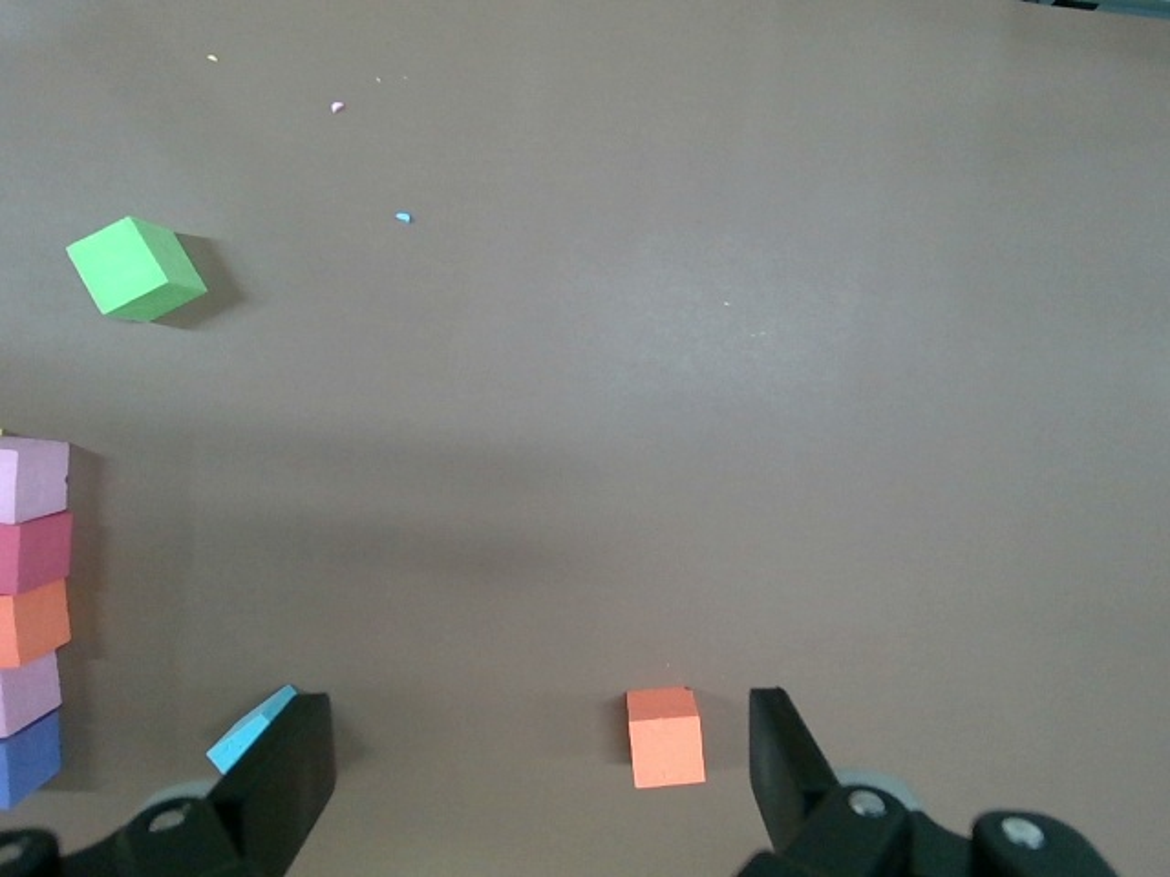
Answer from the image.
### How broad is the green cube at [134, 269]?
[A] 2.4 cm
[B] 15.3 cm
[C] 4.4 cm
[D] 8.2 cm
[D]

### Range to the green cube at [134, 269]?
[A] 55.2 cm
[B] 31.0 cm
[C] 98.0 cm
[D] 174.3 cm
[A]

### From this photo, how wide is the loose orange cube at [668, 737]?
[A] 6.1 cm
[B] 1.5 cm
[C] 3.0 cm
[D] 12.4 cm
[A]

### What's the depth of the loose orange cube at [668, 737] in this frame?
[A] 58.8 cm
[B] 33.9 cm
[A]

